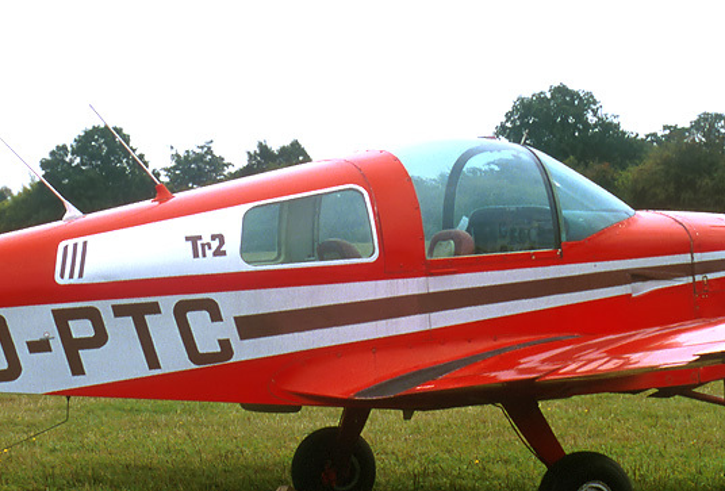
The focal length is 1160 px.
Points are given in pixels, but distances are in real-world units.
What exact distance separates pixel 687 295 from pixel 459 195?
1571 mm

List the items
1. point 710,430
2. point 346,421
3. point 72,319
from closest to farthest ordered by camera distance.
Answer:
point 72,319
point 346,421
point 710,430

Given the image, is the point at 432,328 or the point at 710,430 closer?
the point at 432,328

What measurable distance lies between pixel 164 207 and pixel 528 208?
2.19m

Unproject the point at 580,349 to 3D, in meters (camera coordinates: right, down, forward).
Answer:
(1.24, 0.59, 6.55)

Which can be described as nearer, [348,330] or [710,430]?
[348,330]

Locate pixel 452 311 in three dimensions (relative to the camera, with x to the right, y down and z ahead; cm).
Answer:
(53, 40, 688)

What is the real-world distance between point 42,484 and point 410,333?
10.2 ft

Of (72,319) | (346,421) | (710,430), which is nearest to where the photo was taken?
(72,319)

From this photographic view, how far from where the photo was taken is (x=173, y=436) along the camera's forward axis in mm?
10052

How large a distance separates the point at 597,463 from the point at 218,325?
2.27m

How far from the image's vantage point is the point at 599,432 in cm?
971

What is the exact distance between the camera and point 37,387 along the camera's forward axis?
6.44 metres

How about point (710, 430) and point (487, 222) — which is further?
point (710, 430)

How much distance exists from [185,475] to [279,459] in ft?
2.92

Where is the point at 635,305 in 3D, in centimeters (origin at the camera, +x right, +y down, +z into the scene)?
(167, 37, 711)

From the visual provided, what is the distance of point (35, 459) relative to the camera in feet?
30.0

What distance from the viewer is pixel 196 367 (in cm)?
664

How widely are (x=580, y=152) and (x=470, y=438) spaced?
134 feet

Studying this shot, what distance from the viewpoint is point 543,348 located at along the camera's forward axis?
22.1 feet

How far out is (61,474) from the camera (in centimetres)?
848

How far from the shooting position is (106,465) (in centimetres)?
879

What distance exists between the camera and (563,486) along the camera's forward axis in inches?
248
